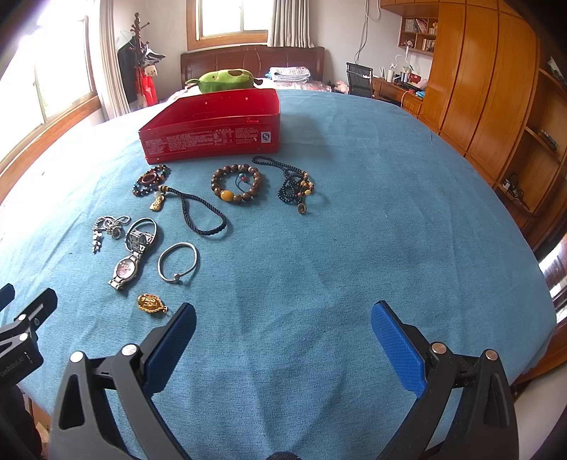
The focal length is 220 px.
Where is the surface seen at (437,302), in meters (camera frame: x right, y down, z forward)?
(0.164, 0.064, 0.183)

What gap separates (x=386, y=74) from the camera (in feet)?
6.668

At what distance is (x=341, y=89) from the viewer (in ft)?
7.127

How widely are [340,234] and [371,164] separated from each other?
18.3cm

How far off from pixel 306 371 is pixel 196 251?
155 millimetres

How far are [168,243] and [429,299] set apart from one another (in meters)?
0.287

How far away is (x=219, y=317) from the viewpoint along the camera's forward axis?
173 millimetres

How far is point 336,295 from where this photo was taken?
0.622 ft

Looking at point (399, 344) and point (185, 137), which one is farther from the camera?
point (185, 137)

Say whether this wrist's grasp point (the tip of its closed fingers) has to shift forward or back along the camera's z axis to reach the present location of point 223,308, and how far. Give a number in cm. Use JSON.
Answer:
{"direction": "forward", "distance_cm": 4.8}

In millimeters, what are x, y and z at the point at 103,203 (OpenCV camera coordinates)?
(-287, -62, 258)

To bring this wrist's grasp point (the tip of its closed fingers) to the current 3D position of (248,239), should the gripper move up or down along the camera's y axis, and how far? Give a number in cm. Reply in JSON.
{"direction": "up", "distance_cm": 4.0}

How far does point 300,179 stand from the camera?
11.31 inches

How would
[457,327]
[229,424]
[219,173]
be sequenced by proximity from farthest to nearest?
[219,173], [457,327], [229,424]

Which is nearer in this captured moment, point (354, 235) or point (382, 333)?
point (382, 333)

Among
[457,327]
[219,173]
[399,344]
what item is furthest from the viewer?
[219,173]

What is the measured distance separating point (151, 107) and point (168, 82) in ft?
7.142

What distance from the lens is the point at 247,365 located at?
149mm

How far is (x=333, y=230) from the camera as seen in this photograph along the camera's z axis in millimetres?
238

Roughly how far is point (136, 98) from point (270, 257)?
2626mm

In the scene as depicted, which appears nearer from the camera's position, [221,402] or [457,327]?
[221,402]

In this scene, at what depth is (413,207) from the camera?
0.273 meters

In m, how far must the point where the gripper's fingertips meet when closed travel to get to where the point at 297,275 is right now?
0.074

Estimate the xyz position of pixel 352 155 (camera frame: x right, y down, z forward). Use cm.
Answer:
(12.2, -15.1, 34.8)

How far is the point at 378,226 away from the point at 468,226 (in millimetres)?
187

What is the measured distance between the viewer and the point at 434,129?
1426 mm

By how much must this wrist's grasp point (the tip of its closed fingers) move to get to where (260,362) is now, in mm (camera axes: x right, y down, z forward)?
(-18, 57, 22)
